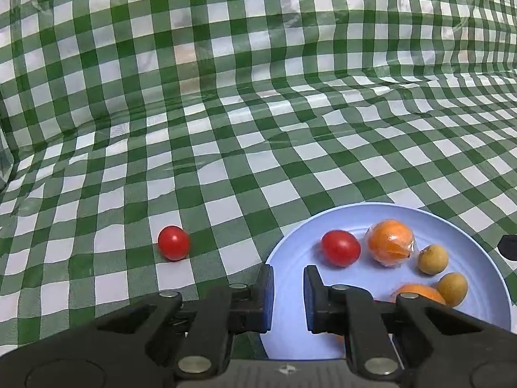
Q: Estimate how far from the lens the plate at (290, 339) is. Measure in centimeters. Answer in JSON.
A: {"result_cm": 20.4}
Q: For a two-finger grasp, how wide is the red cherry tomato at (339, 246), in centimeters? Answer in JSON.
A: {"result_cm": 2.8}
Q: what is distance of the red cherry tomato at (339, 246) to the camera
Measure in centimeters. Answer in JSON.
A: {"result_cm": 24.8}
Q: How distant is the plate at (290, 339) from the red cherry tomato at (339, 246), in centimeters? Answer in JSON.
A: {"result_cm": 8.3}
